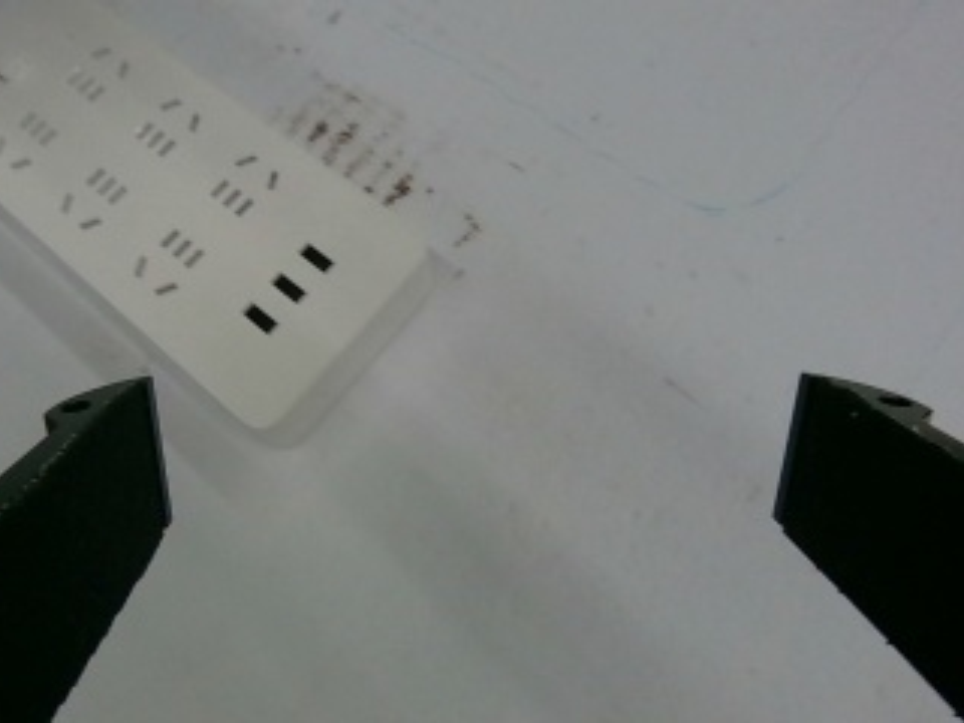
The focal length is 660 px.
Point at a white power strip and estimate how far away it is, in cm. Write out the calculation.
Position in the image: (260, 269)
Edges: (85, 286), (241, 110)
Apparent span = sqrt((241 - 85)**2 + (286 - 110)**2) = 235 px
Actual span ~ 8.6 cm
Depth = focal length * actual span / apparent span = 660 * 8.6 / 235 = 24.2 cm
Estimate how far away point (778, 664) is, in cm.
19.6
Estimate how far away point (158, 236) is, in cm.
23.0
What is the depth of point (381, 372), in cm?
23.7
